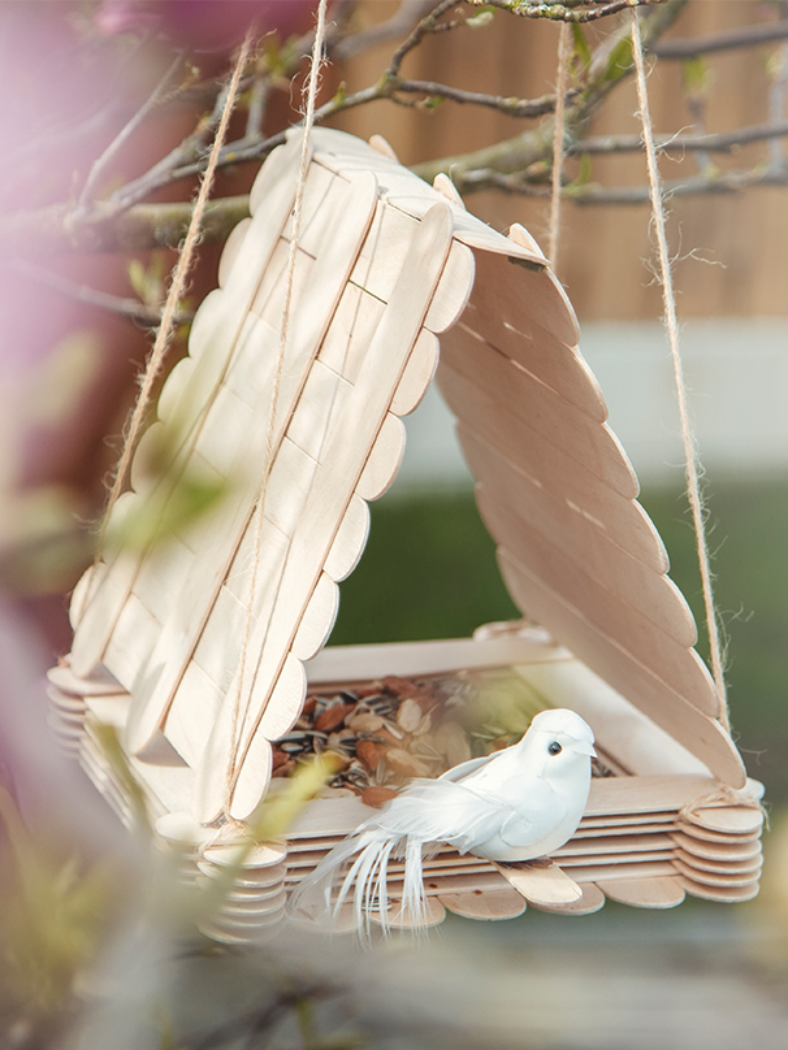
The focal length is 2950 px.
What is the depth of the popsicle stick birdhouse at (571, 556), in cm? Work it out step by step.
Edge pixels: (332, 127), (337, 929)
Real size ≈ 19.5 cm
Size in the image = √((337 - 332)² + (929 - 127)²) = 802 px
Distance = focal length × real size / size in the image = 2950 × 19.5 / 802 = 71.7 cm
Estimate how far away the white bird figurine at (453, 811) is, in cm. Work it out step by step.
Edge pixels: (296, 908), (595, 738)
Real size ≈ 7.9 cm
Size in the image = √((595 - 296)² + (908 - 738)²) = 344 px
Distance = focal length × real size / size in the image = 2950 × 7.9 / 344 = 67.7 cm
